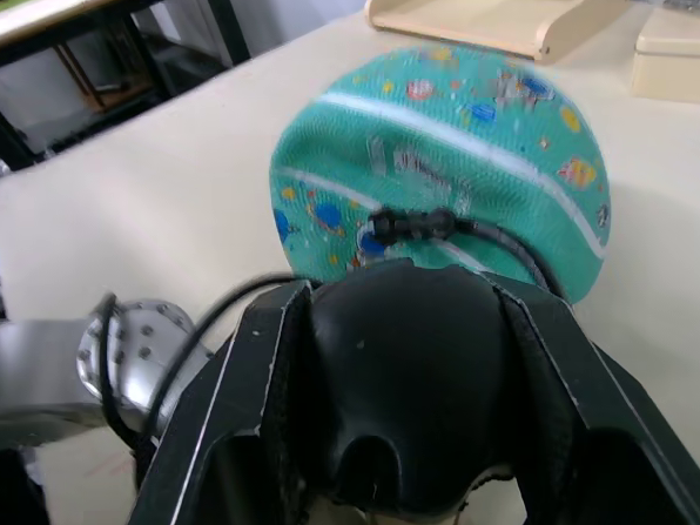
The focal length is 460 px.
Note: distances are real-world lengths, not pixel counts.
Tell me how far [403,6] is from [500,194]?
2.123 ft

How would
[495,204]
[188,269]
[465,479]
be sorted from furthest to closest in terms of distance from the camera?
1. [188,269]
2. [495,204]
3. [465,479]

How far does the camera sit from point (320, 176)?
0.252 m

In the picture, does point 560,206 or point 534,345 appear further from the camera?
point 560,206

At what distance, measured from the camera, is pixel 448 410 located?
64 mm

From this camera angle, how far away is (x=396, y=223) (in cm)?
22.2

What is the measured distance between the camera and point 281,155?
0.267 metres

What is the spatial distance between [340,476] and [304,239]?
0.707 feet

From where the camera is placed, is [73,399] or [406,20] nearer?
[73,399]

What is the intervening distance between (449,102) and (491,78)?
0.087 ft

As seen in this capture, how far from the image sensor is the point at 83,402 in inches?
8.87

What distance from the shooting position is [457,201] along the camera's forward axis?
211mm

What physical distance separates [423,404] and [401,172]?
16.7 cm

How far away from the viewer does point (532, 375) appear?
0.223ft

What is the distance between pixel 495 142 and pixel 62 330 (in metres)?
0.236

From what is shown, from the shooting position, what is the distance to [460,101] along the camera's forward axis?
0.199 meters

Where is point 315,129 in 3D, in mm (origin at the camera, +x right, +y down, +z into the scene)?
(-18, -70, 240)

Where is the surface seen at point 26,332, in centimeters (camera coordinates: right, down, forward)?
(-17.0, 3.7, 23.7)

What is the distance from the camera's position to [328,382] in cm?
6.7

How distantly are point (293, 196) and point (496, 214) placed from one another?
0.389 feet

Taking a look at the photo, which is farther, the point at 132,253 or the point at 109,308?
the point at 132,253

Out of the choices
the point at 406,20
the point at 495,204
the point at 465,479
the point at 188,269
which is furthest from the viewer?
the point at 406,20

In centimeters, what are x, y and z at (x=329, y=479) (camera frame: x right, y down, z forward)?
(-0.3, 3.0, 6.3)
